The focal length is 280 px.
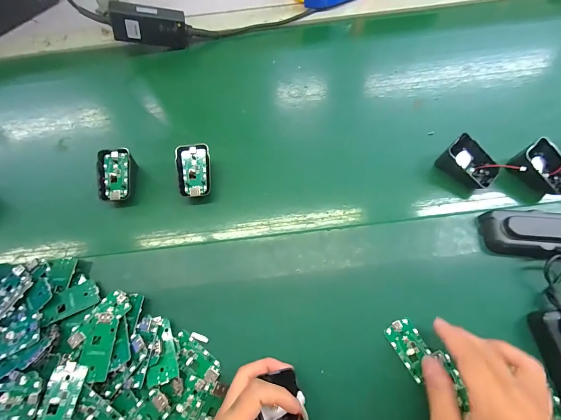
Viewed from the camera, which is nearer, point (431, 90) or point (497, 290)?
point (497, 290)

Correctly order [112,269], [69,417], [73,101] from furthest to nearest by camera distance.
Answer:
[73,101] → [112,269] → [69,417]

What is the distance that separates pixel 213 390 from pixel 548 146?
0.490 m

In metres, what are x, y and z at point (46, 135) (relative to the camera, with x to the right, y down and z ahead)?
(-0.372, -0.118, 0.436)

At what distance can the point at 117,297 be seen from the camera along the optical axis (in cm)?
30.8

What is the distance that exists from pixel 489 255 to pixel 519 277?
0.131 feet

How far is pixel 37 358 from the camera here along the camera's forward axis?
0.268 metres

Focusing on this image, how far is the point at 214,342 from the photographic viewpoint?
30.7cm

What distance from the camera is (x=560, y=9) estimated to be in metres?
0.555

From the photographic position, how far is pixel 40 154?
17.52 inches

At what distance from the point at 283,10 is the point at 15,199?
560 mm

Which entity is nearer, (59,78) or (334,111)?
(59,78)

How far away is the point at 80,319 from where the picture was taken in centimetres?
30.1

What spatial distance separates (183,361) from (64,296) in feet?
0.506

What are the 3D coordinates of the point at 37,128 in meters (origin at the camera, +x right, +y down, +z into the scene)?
(-0.395, -0.133, 0.445)

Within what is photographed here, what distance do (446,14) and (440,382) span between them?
28.70 inches

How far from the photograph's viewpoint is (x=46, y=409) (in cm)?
25.5

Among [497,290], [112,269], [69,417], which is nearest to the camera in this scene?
[69,417]

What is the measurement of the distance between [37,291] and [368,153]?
0.687 m

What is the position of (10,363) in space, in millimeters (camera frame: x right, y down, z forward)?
(-263, 150, 269)

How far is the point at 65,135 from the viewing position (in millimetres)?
433

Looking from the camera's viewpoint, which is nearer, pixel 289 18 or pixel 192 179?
pixel 192 179

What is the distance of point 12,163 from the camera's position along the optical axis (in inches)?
16.88
